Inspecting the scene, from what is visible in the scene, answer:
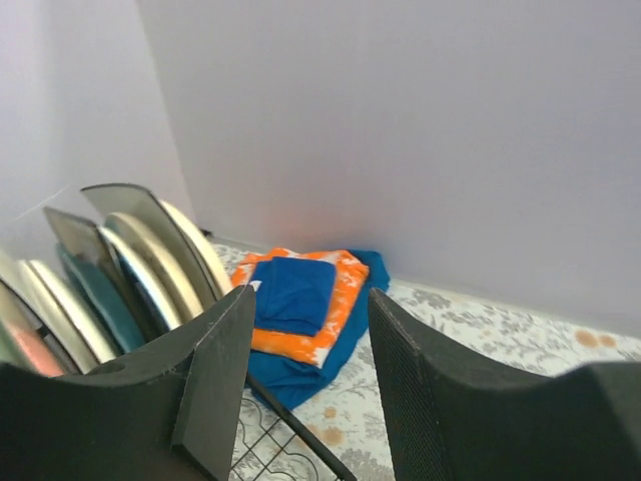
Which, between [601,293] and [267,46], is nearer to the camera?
[267,46]

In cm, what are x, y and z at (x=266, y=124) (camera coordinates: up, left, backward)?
(22.5, 8.6, -73.9)

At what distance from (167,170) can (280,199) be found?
0.247 metres

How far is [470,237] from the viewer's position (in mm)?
757

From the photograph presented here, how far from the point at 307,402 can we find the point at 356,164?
0.435 metres

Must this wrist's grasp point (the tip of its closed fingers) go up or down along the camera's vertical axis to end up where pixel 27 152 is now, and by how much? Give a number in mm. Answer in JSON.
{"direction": "up", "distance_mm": 141}

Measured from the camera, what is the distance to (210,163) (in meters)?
0.848

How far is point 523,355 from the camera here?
2.437ft

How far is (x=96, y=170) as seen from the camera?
64.3cm

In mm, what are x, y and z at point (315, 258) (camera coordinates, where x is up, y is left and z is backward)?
(-30, -7, -854)

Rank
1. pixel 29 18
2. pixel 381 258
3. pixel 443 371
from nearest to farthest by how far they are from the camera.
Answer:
pixel 443 371, pixel 29 18, pixel 381 258

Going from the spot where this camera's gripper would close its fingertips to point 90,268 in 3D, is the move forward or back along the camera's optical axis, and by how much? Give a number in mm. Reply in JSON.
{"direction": "forward", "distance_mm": 254}

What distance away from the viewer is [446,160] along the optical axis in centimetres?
67.1

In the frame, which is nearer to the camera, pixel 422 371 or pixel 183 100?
pixel 422 371

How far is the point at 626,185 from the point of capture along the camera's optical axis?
1.976 feet

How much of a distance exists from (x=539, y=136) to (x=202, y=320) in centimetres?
64.6

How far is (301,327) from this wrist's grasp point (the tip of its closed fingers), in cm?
57.4

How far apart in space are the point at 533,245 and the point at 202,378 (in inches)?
30.52

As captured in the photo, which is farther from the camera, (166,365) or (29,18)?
(29,18)

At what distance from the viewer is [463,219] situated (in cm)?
73.7

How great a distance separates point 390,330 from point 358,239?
760 mm

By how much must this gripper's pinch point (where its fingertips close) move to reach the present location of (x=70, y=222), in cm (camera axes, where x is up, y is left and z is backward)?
(4.0, 25.4, -26.1)

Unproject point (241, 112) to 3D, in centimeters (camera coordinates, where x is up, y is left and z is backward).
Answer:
(24.7, 13.3, -73.7)

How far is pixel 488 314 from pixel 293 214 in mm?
460

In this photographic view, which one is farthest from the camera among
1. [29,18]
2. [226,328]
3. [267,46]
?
[267,46]

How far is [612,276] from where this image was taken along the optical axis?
714 millimetres

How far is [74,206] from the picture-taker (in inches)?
24.23
